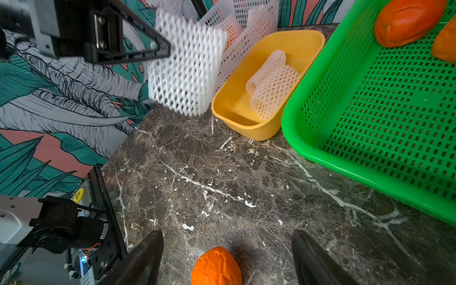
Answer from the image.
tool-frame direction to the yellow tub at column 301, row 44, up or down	up
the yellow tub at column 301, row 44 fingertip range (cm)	41
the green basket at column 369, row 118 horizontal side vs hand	right
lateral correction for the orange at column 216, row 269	left
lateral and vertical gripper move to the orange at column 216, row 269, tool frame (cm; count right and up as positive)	(-1, -14)
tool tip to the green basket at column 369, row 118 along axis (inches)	7
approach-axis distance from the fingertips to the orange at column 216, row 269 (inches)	2
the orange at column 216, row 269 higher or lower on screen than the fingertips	lower
